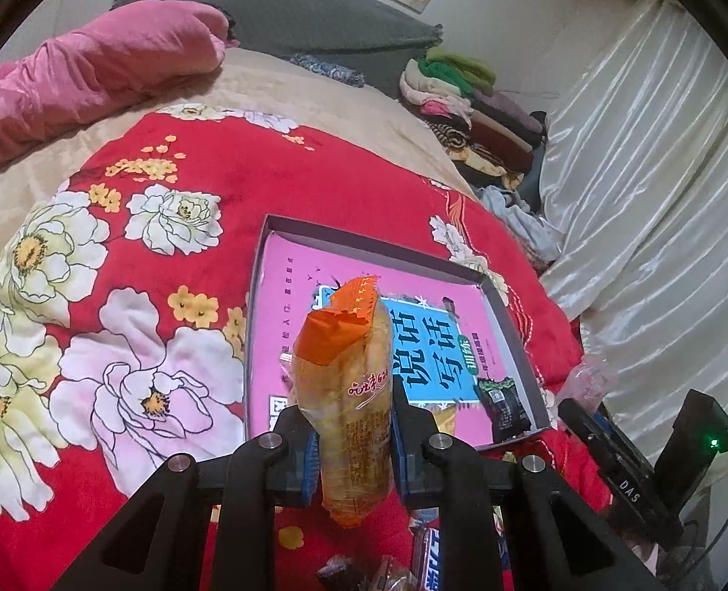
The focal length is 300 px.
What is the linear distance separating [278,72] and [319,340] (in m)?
1.310

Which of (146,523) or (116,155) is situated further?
(116,155)

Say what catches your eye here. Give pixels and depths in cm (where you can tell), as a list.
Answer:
- orange-topped snack pack (348, 391): 8.0 cm
- pink duvet (94, 65)
- shallow box lid (510, 333): 35.0 cm
- blue panel (430, 347): 30.1 cm
- black-wrapped snack (506, 411): 25.8 cm

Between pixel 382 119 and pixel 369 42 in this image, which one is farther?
pixel 369 42

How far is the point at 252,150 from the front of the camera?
393mm

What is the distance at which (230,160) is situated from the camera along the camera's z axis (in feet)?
1.161

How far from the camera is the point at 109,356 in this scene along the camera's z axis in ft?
0.527

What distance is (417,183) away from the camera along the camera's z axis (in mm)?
600

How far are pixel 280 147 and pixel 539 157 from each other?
179.9cm

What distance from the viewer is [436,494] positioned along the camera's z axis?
6.4 cm

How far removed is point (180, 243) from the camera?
22.2 cm

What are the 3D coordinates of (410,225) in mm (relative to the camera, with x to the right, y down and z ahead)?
(72, -108, 458)

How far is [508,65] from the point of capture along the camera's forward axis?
60.43 inches

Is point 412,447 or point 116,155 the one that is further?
point 116,155

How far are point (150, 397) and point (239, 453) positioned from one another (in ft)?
0.467

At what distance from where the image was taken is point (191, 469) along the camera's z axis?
6.1 cm

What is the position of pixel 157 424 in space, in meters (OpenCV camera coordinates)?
(-0.125, 0.078, 0.142)

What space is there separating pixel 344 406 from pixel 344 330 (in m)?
0.021
